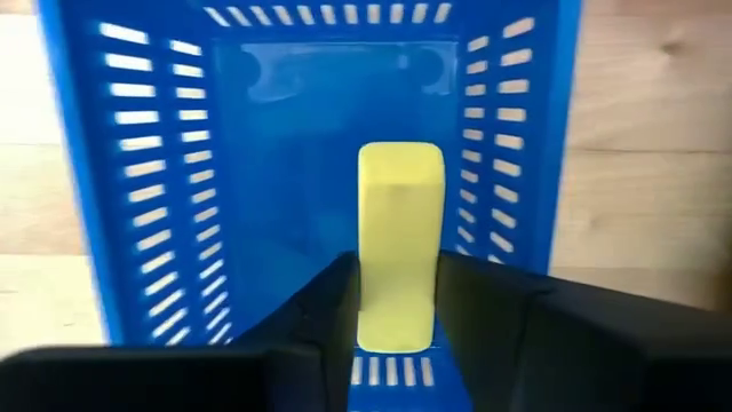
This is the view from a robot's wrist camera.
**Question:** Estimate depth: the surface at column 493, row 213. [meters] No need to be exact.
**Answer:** 0.11 meters

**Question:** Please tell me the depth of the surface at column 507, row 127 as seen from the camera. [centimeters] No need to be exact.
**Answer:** 10 centimeters

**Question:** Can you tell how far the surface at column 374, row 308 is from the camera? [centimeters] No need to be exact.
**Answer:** 12 centimeters

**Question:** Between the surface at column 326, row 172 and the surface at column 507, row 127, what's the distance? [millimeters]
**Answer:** 67 millimeters

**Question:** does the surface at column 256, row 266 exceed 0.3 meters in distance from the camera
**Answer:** no

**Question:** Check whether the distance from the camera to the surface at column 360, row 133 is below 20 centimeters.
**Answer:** yes

